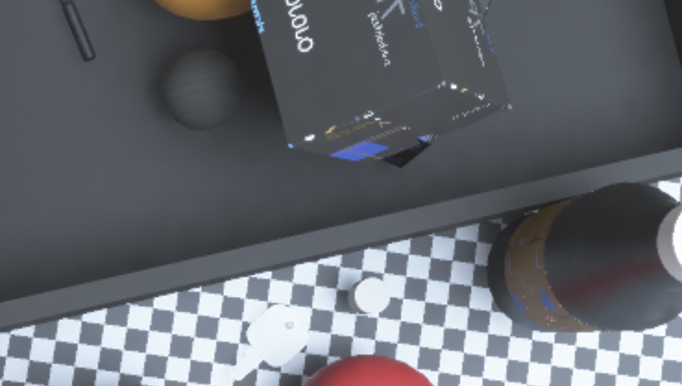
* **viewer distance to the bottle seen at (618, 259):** 541 mm
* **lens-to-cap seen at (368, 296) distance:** 674 mm
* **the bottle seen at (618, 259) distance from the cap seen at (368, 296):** 163 mm
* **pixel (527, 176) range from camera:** 715 mm
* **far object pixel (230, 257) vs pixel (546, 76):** Pixel (546, 76)
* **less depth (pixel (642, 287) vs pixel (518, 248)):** Pixel (642, 287)
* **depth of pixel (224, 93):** 667 mm
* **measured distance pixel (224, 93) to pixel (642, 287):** 226 mm
